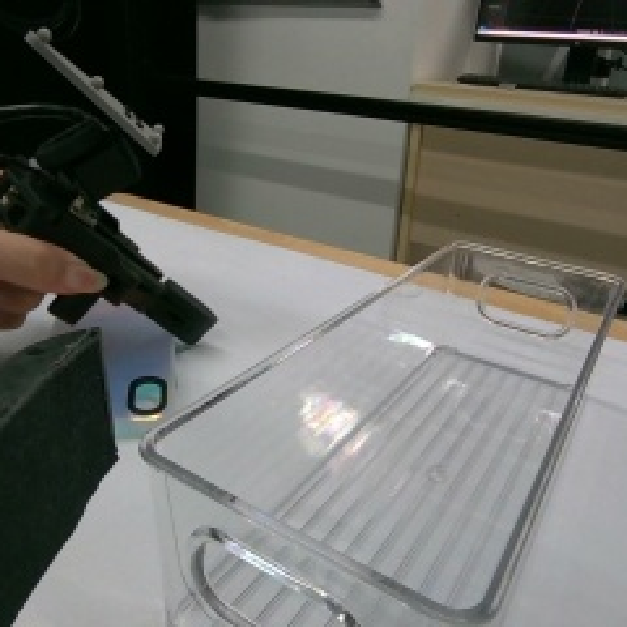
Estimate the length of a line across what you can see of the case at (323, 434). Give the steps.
True span ~ 12.0 cm
Endpoints: (150, 434), (568, 434)
Span in pixels = 568 - 150 = 418 px
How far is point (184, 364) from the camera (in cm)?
33.4
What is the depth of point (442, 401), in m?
0.31
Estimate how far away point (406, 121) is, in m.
1.18
